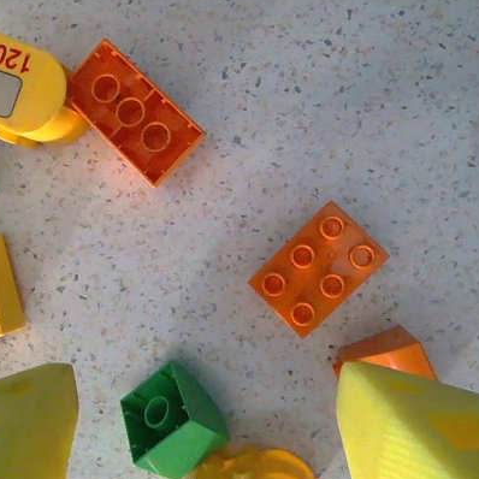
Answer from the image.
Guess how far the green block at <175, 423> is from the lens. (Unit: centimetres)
19.3

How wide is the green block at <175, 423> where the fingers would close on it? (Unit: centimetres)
4.0

